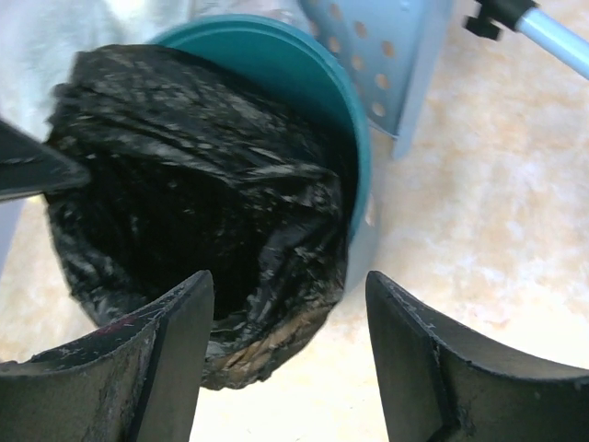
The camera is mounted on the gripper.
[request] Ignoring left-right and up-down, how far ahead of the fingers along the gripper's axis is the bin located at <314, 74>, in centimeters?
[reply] 19.3 cm
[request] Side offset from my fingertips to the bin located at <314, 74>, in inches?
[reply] 0.6 in right
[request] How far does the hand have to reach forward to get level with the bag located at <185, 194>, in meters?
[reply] 0.126 m
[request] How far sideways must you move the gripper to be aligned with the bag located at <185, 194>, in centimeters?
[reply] 8.0 cm left
